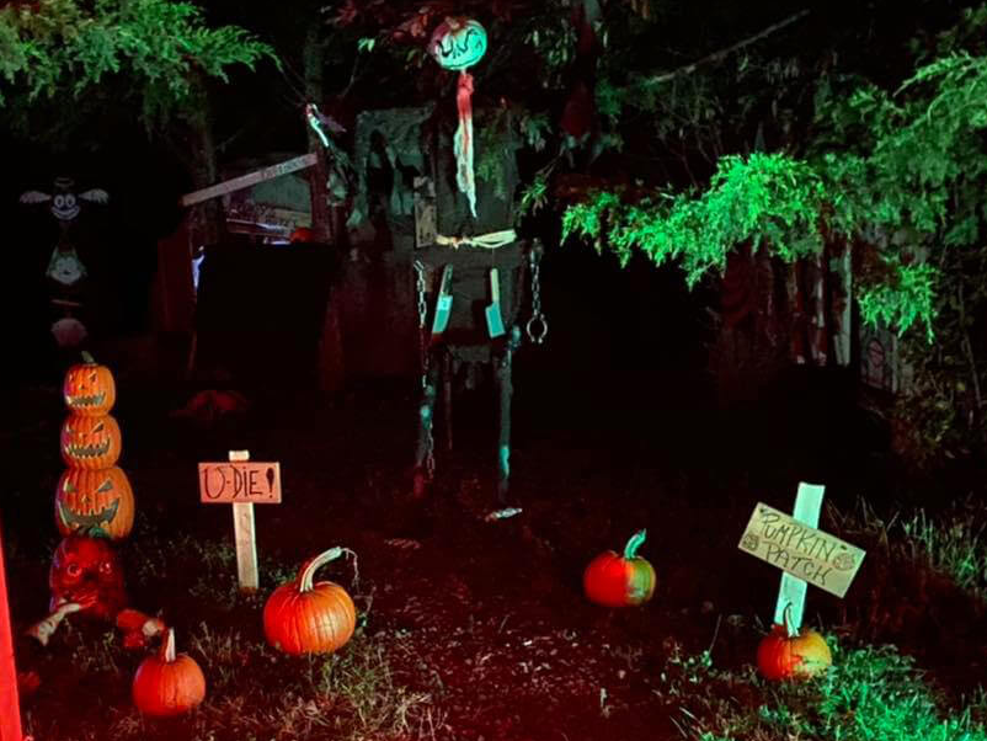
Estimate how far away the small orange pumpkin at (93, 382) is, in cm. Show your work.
Opposite edges: (88, 357), (88, 412)
Actual span ~ 23.0 cm
Span in pixels = 412 - 357 = 55 px
Focal length ~ 1240 px
Depth = focal length * actual span / span in pixels = 1240 * 23.0 / 55 = 518.5 cm
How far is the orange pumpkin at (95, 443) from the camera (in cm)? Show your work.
Opposite edges: (60, 439), (122, 439)
Actual span ~ 26.4 cm
Span in pixels = 122 - 60 = 62 px
Depth = focal length * actual span / span in pixels = 1240 * 26.4 / 62 = 528.0 cm
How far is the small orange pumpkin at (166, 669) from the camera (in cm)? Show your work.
Opposite edges: (169, 629), (169, 717)
Actual span ~ 33.5 cm
Span in pixels = 717 - 629 = 88 px
Depth = focal length * actual span / span in pixels = 1240 * 33.5 / 88 = 472.0 cm
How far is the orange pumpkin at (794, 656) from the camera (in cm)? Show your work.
Opposite edges: (756, 653), (832, 653)
Actual span ~ 29.6 cm
Span in pixels = 832 - 756 = 76 px
Depth = focal length * actual span / span in pixels = 1240 * 29.6 / 76 = 482.9 cm
